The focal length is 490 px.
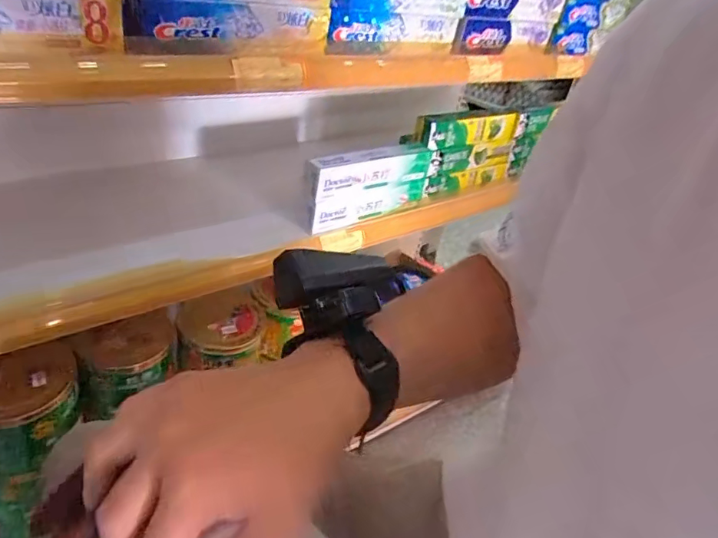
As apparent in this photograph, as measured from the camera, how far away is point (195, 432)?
0.222m

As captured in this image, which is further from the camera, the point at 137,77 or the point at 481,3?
the point at 481,3

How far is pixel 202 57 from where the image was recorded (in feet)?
1.587

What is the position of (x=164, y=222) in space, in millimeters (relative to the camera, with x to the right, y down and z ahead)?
(-398, -96, 943)

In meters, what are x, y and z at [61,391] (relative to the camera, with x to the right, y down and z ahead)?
(-0.374, 0.154, 0.584)

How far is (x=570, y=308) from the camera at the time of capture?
0.287 meters

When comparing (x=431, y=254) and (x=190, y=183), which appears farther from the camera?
(x=431, y=254)

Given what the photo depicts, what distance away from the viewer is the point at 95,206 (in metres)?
0.854

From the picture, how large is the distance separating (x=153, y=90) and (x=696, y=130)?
43.8cm

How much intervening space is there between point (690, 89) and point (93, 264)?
0.643 metres

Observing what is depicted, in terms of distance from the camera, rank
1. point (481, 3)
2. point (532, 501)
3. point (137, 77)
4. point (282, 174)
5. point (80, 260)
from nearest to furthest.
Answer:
point (532, 501) < point (137, 77) < point (80, 260) < point (481, 3) < point (282, 174)

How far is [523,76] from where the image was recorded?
88.8cm

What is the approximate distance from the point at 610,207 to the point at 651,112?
0.155ft

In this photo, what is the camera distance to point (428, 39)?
2.284 feet

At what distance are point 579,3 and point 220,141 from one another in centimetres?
69.7

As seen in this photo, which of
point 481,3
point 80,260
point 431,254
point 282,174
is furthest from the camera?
point 431,254

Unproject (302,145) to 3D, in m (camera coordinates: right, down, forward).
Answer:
(-0.132, -0.281, 1.071)

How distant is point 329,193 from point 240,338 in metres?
0.265

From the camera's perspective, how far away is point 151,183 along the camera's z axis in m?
0.885

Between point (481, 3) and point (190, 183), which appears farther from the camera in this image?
point (190, 183)

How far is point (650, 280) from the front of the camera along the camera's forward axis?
243 millimetres

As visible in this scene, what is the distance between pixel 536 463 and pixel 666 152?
0.178m

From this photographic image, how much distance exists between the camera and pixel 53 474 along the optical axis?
1.627 ft
